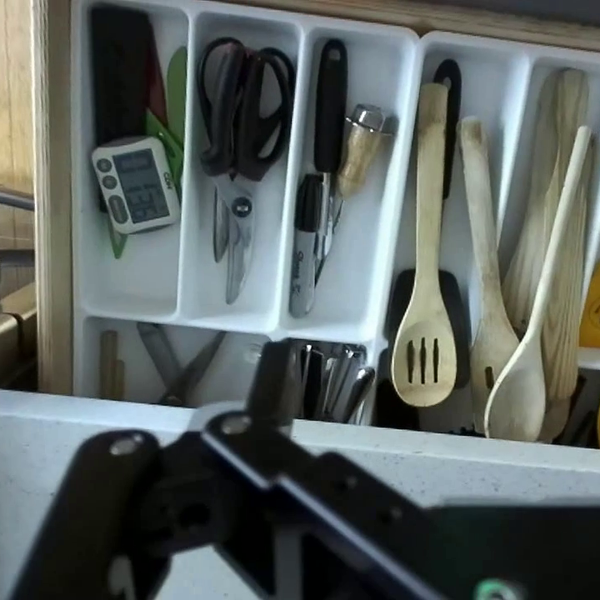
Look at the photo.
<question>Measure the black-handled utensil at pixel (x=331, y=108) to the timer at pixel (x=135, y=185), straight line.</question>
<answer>around 18.9 cm</answer>
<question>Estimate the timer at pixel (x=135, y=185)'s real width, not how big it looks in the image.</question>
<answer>around 6.3 cm</answer>
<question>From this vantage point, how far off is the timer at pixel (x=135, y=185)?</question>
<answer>around 55.2 cm</answer>
